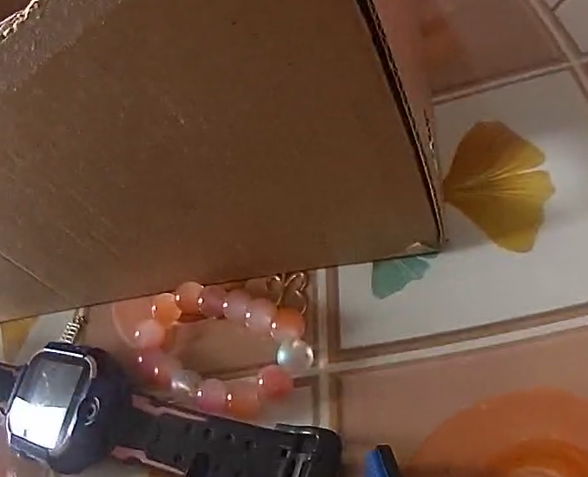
**The spot at (x=248, y=410) nearer to the lens than the spot at (x=380, y=38)?**
No.

**What's the straight distance from the spot at (x=380, y=38) over to the spot at (x=506, y=76) (centimetres)?**
Roughly 8.3 centimetres.

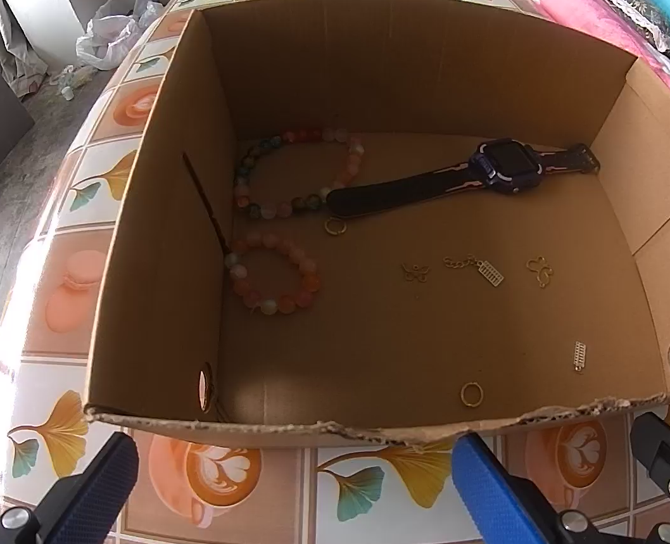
**The spot at (x=327, y=9) nearer to the lens than the spot at (x=369, y=494)?**
No.

**What's the straight distance from the spot at (x=369, y=494) over to the spot at (x=327, y=9) (centimetres)?**
Roughly 25.6 centimetres.

